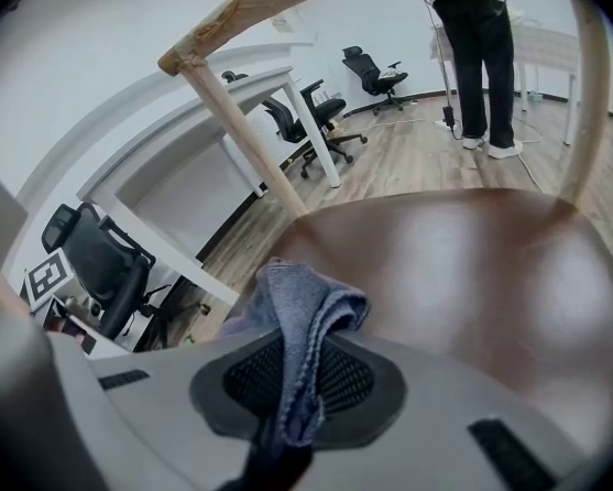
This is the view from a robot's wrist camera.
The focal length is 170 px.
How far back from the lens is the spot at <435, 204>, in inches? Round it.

5 inches

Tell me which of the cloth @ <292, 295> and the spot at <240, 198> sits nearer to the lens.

The cloth @ <292, 295>

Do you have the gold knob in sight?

No

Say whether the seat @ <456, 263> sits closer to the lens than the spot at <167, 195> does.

Yes

